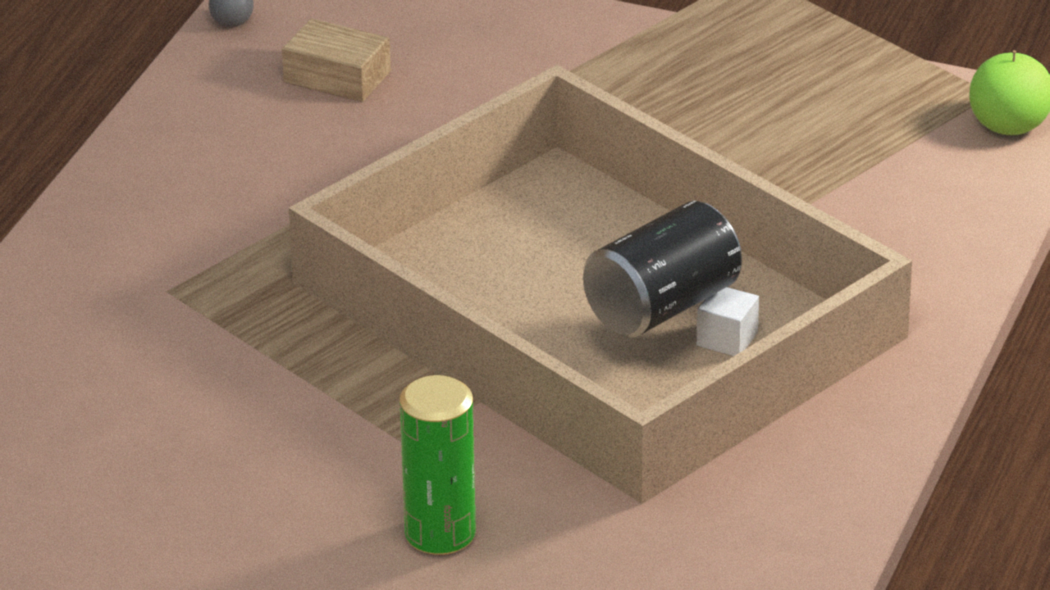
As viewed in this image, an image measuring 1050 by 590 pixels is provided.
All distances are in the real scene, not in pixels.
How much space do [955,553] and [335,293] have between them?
3.577 feet

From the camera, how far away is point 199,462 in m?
3.125

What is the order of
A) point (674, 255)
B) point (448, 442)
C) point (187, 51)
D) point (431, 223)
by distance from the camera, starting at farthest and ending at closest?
point (187, 51) → point (431, 223) → point (674, 255) → point (448, 442)

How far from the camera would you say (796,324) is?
313.4cm

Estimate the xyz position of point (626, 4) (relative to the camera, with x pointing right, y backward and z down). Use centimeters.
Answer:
(9.1, -365.3, -26.0)

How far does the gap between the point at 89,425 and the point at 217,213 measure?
298 mm

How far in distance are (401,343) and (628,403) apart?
0.251 metres

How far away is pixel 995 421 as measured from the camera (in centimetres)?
432.5

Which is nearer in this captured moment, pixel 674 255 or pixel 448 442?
pixel 448 442

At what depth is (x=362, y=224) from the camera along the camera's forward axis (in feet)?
10.907

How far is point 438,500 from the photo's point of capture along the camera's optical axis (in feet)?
9.830

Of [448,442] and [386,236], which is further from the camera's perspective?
[386,236]

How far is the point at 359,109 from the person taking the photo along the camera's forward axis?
3520 mm

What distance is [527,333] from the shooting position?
3249 millimetres

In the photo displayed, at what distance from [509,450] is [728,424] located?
0.169m

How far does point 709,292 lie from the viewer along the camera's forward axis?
3.191 m

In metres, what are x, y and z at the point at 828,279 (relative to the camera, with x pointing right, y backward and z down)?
(0.243, -3.268, -0.013)
